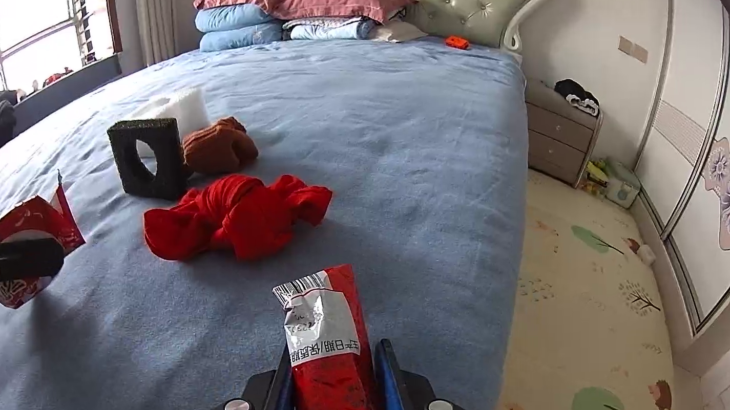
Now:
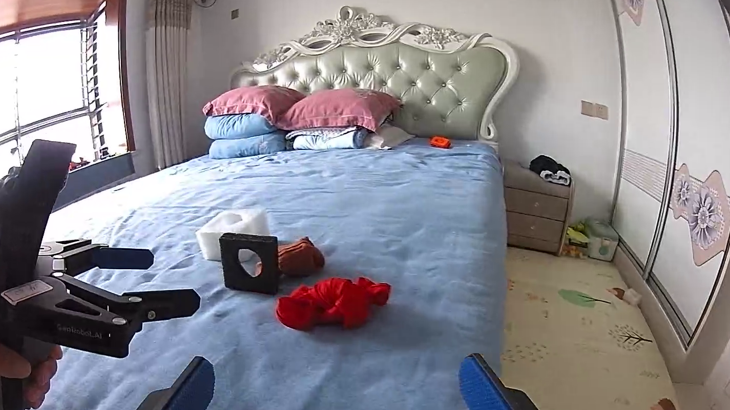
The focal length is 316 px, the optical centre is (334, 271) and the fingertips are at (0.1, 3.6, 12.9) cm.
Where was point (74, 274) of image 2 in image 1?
out of view
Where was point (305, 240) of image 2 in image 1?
[224, 122]
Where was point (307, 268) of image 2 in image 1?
[226, 162]
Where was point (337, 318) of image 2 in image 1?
[227, 244]
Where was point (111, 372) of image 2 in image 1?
out of view
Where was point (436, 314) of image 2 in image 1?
[412, 246]
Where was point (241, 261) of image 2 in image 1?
[140, 156]
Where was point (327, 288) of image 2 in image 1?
[216, 195]
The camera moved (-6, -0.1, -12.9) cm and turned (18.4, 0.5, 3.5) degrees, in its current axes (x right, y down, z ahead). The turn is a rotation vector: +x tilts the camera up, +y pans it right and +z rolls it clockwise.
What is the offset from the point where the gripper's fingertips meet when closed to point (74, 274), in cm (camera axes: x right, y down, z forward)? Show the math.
In image 1: out of view, so can't triangulate
Depth ≈ 17.4 cm
Right of the camera ≈ -19.2 cm
Down from the camera ≈ 0.2 cm
Offset = (right, down, depth) − fingertips = (-19.2, 0.2, 17.4) − (0.1, 3.6, 12.9) = (-19.3, -3.4, 4.5) cm
Would the fingertips close on that exact spot? no
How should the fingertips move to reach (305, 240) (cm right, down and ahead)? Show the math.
In image 1: (224, 122)
Lens distortion: too large to triangulate
Depth ≈ 37.5 cm
Right of the camera = (x − centre x) × depth ÷ focal length = (305 − 334) × 37.5 ÷ 316 = -3.4 cm
Down from the camera = (y − centre y) × depth ÷ focal length = (240 − 271) × 37.5 ÷ 316 = -3.7 cm
Offset = (right, down, depth) − fingertips = (-3.4, -3.7, 37.5) − (0.1, 3.6, 12.9) = (-3.5, -7.3, 24.6) cm
Would the fingertips close on that exact spot? no
